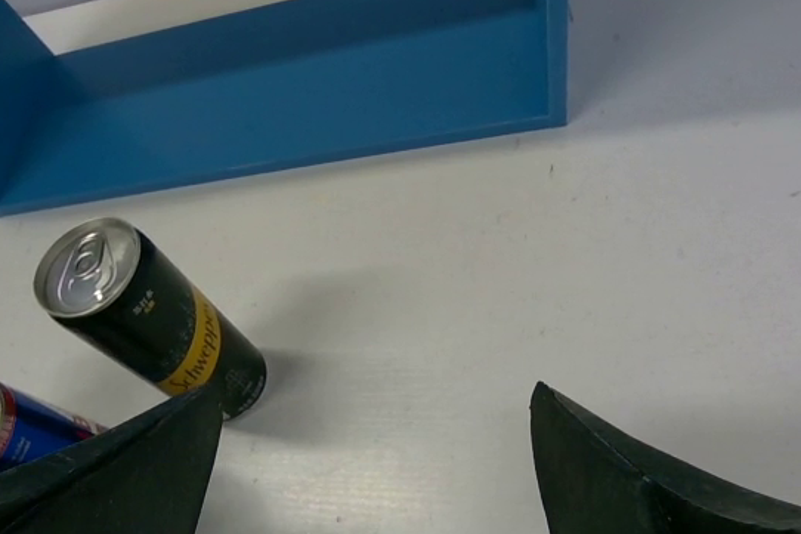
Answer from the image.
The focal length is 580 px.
1. What's the z-distance of the black-gold can at <107, 284> from the camera?
The black-gold can at <107, 284> sits 25.4 cm from the camera.
2. the black-gold can at <107, 284> broader than 10 cm
Answer yes or no.
No
